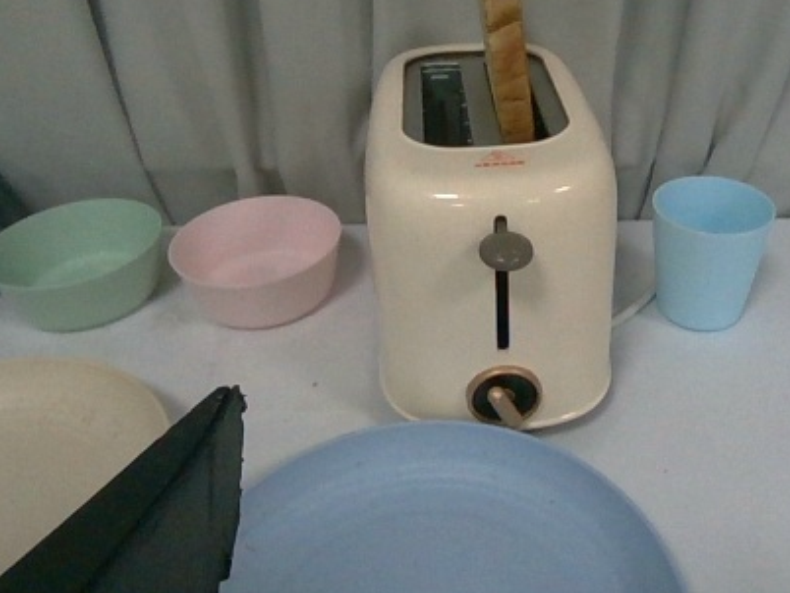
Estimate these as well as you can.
> Specify the displacement of the fingertips to the light blue plate at <451, 558>, resolved along the gripper's left-right, up-down and forward-back axes. Reply in plain English.
It's 0.02 m left, 0.25 m down and 0.16 m forward.
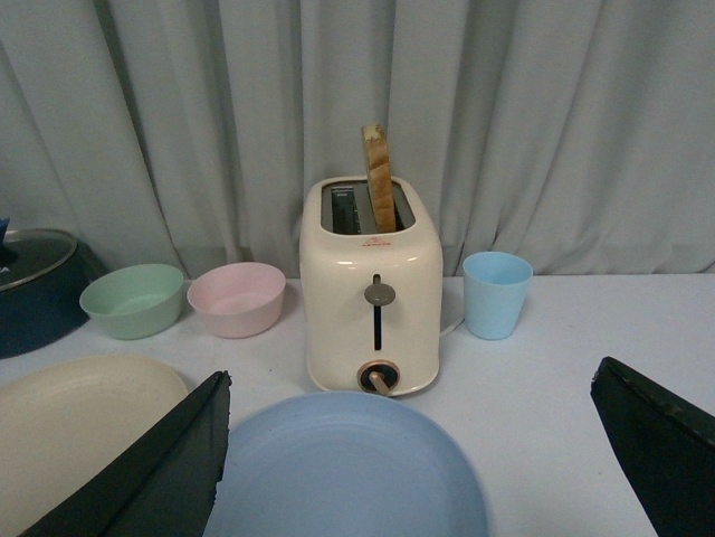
> Specify the displacement of the fingertips to the light blue plate at <348, 471>, resolved along the gripper's left-right, up-down and forward-back axes. Reply in plain English.
It's 0.02 m left, 0.25 m down and 0.16 m forward.
